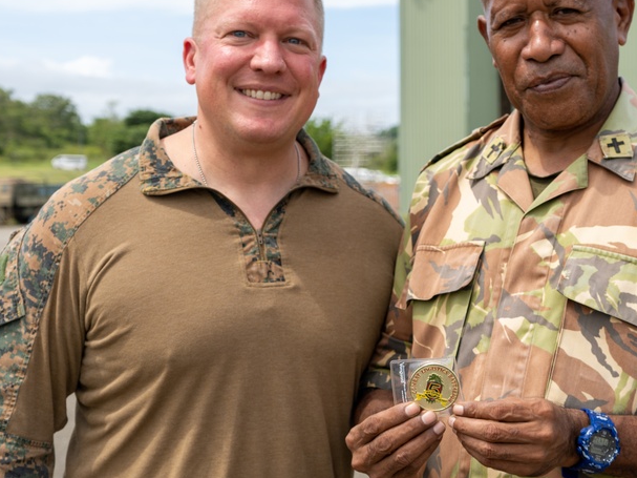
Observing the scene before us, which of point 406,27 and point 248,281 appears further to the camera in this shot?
point 406,27

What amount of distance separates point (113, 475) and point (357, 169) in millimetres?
71519

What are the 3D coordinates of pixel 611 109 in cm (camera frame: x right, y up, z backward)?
(80, 35, -276)

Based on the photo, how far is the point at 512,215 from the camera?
2760 millimetres

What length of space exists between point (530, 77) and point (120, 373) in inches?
53.7

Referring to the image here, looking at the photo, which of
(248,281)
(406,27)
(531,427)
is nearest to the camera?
(531,427)

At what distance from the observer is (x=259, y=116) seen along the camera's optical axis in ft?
9.42

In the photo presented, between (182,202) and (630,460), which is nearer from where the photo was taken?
(630,460)

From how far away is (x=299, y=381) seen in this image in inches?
112

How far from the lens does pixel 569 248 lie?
2.62 metres

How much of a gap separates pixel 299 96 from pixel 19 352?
103cm

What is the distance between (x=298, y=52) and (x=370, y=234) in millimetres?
600

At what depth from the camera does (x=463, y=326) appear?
2743 mm

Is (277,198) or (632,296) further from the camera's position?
(277,198)

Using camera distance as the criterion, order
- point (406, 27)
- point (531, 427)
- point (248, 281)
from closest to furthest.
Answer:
1. point (531, 427)
2. point (248, 281)
3. point (406, 27)

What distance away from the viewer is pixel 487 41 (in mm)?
2843

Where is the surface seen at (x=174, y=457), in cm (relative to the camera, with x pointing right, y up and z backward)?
(-39, -59, -280)

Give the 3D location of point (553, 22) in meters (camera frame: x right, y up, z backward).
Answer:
(0.61, 0.56, -2.65)

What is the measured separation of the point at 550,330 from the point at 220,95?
1.11m

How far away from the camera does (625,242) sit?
8.32 feet

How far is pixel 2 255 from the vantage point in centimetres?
290

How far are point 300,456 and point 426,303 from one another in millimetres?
548

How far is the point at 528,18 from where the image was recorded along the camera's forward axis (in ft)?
8.79
